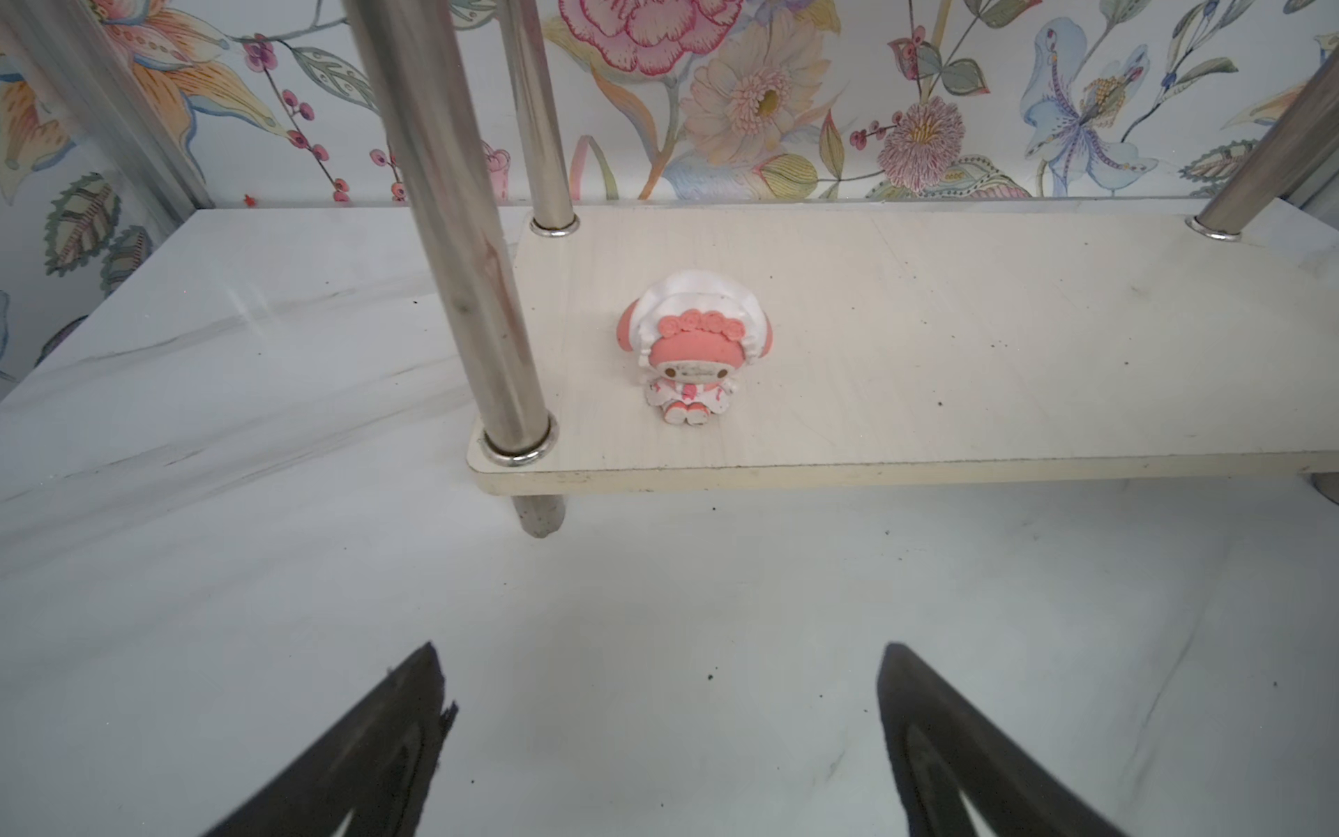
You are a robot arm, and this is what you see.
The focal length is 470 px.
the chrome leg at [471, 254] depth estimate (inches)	5.2
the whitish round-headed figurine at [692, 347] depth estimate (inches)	6.7
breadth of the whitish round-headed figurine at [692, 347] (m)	0.046
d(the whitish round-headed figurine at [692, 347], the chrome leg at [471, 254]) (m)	0.078
